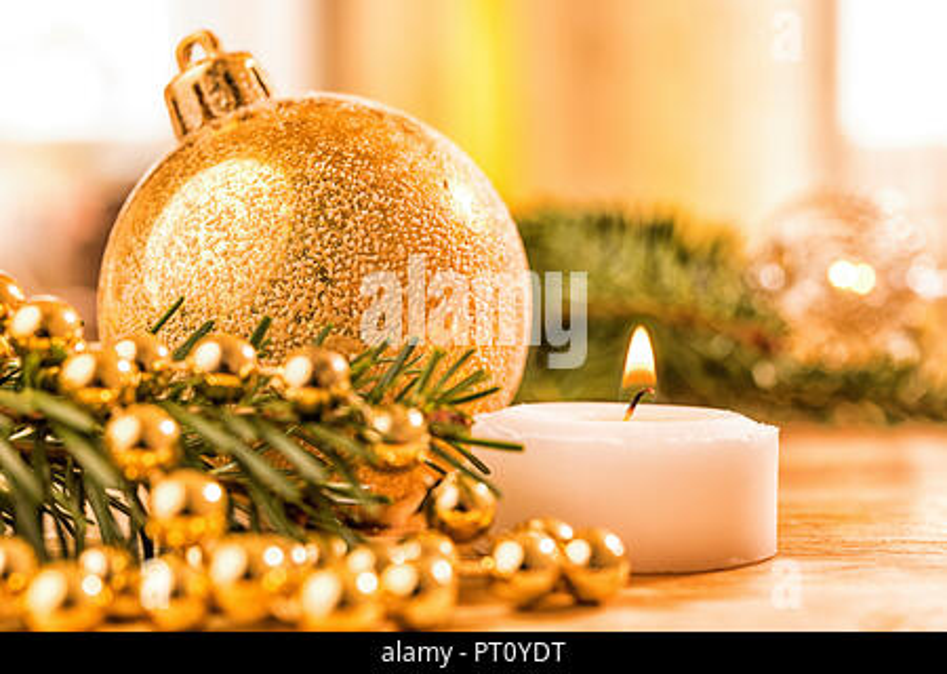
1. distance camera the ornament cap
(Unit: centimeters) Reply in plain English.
About 24 centimetres from the camera.
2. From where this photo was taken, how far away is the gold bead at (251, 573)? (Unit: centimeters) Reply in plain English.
Roughly 18 centimetres.
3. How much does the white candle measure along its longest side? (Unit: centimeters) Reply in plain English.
4 centimetres, roughly.
